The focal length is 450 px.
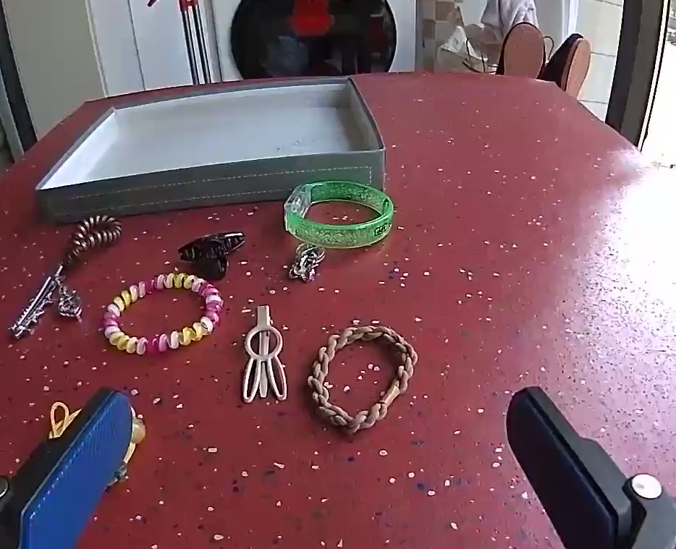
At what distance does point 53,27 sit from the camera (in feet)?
2.703

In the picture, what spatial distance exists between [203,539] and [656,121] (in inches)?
51.11

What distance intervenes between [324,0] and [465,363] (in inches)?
48.06

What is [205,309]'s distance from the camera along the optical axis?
0.247 metres

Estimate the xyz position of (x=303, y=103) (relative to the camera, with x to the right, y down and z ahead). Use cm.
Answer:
(-3.8, -19.6, 48.4)

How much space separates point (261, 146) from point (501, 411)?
0.317 m

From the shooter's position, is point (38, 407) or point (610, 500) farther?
point (38, 407)

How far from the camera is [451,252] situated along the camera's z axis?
28.2 centimetres

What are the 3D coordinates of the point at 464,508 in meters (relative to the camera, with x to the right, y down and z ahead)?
(0.052, 0.094, 0.157)

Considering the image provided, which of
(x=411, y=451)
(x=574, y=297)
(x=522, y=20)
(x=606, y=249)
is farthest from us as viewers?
(x=522, y=20)

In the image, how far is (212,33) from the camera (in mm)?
1153

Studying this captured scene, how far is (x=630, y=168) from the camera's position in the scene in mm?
380

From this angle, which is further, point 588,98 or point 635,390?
point 588,98

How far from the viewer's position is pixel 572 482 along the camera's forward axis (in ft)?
0.246

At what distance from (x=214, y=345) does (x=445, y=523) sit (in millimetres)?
144

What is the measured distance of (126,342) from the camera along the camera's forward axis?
21.9 cm

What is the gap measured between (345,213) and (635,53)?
983 mm

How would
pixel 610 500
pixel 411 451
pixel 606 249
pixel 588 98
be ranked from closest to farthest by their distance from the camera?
pixel 610 500 < pixel 411 451 < pixel 606 249 < pixel 588 98

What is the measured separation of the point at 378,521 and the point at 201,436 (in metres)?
0.086

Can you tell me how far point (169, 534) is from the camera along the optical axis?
0.147 metres

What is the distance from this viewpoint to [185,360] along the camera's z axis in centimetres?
21.9

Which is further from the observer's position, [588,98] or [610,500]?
[588,98]

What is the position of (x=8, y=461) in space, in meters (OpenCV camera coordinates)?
(-0.163, 0.096, 0.163)
